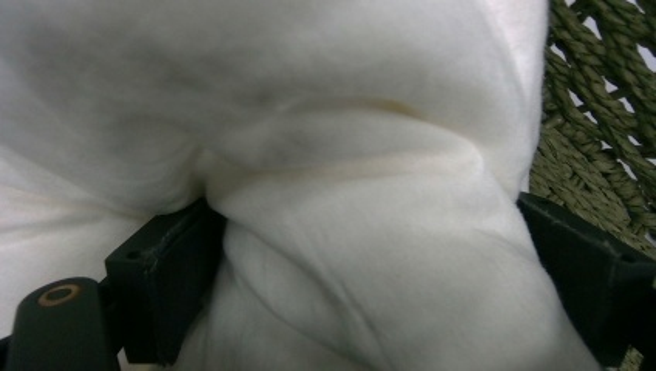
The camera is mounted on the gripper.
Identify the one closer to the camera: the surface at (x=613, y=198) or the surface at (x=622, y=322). the surface at (x=622, y=322)
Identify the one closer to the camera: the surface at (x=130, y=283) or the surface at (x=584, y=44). the surface at (x=130, y=283)
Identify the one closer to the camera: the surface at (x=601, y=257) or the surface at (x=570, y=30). the surface at (x=601, y=257)
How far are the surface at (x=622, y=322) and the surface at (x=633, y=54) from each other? 0.070 m
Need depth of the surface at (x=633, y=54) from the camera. 0.089 m
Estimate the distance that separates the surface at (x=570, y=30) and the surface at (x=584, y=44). 0.006 m
